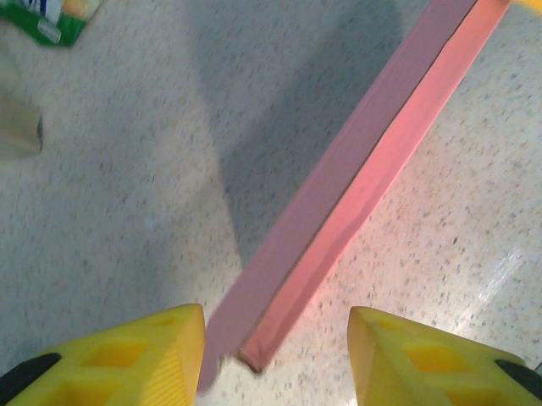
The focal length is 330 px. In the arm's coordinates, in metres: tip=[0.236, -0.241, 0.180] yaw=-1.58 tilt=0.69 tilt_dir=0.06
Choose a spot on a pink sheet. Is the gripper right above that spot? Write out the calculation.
Pink sheet: pixel (249, 326)
Going straight down, the gripper lands at: (282, 309)
Error right in the picture ~ -0.013 m
Error up in the picture ~ -0.006 m
Picture right, in the arm's axes = (cos(yaw), sin(yaw)) = (cos(-1.58), sin(-1.58)) = (-0.009, -1.000)
Picture up, in the arm's axes = (-sin(yaw), cos(yaw)) = (1.000, -0.009)
Move = error right * picture right + error up * picture up = -0.013 * (-0.009, -1.000) + (-0.006) * (1.000, -0.009) = (-0.006, 0.013) m
New position = tip + move = (0.236, -0.241) + (-0.006, 0.013) = (0.230, -0.228) m
Distance to move = sqrt((-0.006)**2 + 0.013**2) = 0.014 m
Lined up (within 0.02 m)? 0.014 < 0.02, so yes
